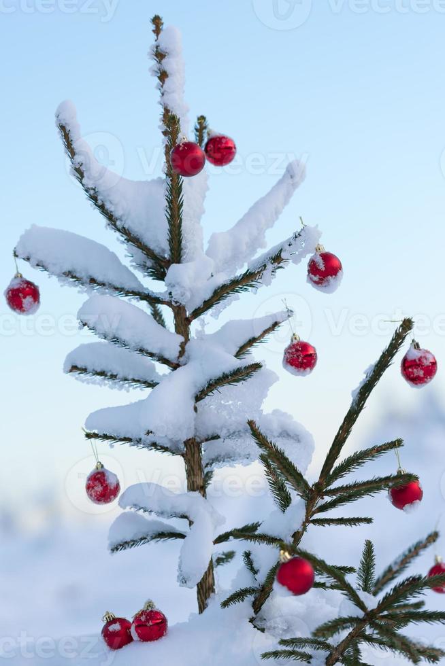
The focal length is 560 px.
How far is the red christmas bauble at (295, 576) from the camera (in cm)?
200.6
